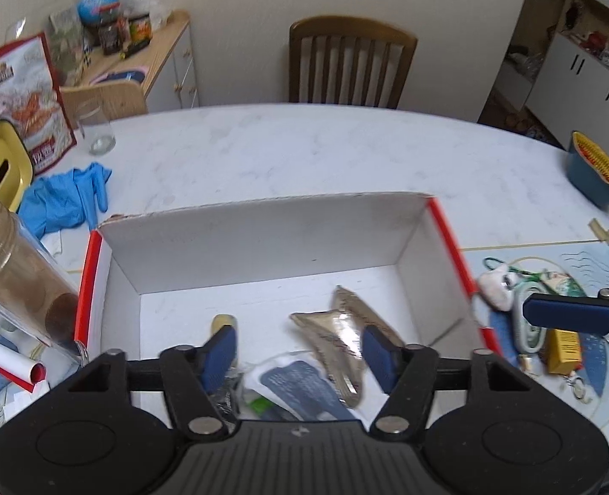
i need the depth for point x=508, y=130 81.5 in
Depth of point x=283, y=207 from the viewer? 9.5 in
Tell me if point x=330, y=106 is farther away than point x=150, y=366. Yes
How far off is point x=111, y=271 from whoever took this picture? 9.0 in
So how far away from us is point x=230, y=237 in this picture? 10.1 in
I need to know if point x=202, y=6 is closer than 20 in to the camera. No
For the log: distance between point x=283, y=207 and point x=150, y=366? 6.8 in
